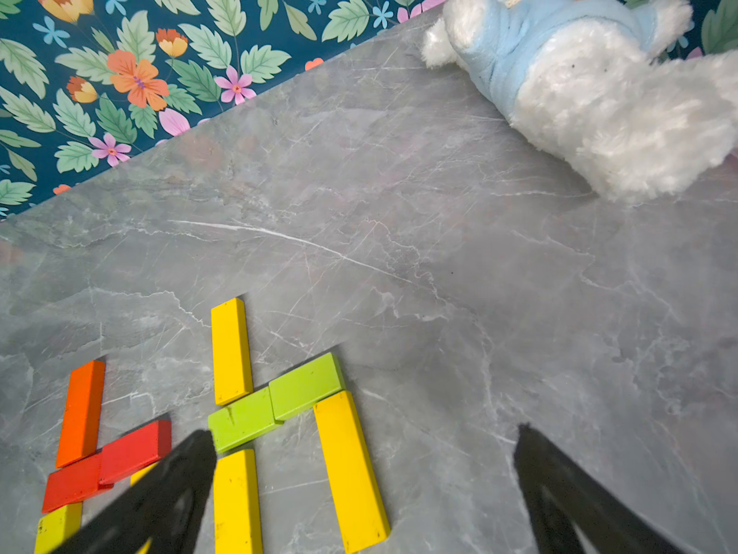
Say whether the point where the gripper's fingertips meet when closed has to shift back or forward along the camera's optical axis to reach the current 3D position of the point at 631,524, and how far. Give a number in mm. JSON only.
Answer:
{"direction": "back", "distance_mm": 31}

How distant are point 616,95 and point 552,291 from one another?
127 millimetres

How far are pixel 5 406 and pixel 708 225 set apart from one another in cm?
70.4

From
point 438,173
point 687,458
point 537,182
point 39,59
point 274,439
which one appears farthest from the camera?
point 39,59

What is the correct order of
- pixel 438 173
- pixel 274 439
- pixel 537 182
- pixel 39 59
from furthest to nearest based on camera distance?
pixel 39 59 → pixel 438 173 → pixel 537 182 → pixel 274 439

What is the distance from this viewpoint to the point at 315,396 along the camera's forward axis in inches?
9.78

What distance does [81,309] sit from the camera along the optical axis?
37.6cm

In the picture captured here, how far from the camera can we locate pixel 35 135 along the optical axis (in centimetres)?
45.2

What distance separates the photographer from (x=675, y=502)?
189 mm

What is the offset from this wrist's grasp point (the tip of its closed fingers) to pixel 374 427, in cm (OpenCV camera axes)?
(0.8, 6.0, 14.6)

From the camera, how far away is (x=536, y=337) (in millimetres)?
240

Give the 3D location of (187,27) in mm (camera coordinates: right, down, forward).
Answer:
(-245, -313, 398)

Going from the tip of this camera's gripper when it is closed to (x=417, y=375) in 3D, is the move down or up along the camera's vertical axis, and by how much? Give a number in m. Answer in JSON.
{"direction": "down", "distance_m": 0.024}

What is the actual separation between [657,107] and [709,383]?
163 mm

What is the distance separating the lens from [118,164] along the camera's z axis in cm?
51.5

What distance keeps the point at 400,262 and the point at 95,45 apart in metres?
0.490

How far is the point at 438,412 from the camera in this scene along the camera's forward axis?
0.236 m

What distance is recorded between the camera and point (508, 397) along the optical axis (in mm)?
229

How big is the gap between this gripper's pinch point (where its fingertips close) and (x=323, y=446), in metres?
0.156

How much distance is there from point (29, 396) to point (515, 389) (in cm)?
50.9

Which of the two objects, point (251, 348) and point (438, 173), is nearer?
point (251, 348)

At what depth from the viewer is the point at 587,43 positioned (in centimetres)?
21.1

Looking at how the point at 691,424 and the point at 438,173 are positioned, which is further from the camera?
the point at 438,173

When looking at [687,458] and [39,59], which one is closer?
[687,458]

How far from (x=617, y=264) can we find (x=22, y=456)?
0.583 m

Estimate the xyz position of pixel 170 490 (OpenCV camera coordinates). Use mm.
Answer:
(-53, 54, 82)

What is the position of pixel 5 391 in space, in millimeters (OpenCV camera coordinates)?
(-433, 127, 353)
